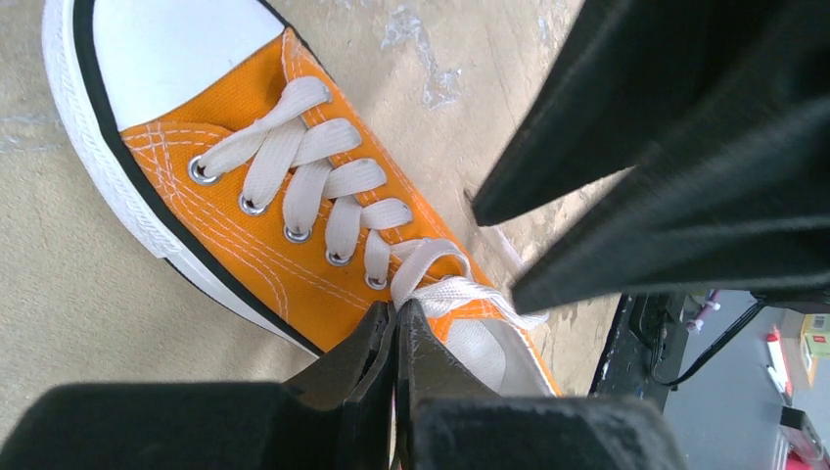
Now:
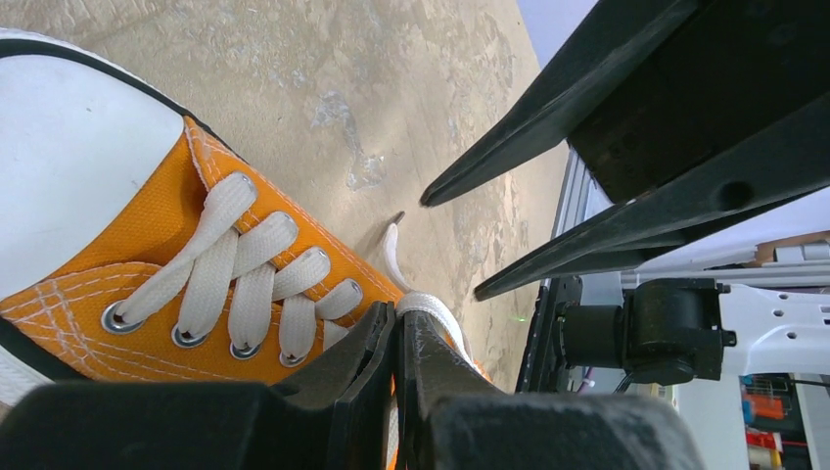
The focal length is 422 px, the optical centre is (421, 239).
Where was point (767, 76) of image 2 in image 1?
out of view
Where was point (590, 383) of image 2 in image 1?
[715, 306]
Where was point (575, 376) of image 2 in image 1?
[694, 299]
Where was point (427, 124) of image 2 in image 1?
[511, 29]
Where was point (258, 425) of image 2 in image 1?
on the gripper
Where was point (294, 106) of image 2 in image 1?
[362, 27]
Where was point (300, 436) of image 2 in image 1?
on the gripper
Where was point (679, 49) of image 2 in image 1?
out of view
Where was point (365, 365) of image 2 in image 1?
on the gripper
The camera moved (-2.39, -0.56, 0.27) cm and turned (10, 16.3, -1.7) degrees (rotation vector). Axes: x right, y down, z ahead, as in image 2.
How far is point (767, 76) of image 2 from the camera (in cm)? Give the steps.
In image 1: out of view, so can't triangulate
Estimated depth ≈ 11.6 cm
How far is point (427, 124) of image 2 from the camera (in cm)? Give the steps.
In image 1: (511, 29)
Lens distortion: small
Without the rotation = (511, 29) rotated by (-10, -16.3, 1.7) degrees = (392, 119)
Disparity in x = 392 - 427 = -35 px
Pixels from centre = 392 - 421 = -29 px
Depth = (focal length · move right - pixels from centre · move ahead) / disparity = (422 · (-2.39) - (-29) · 0.27) / (-35) = (-1008.58 - (-7.83)) / (-35) = -1000.75 / (-35) = 28.6 cm
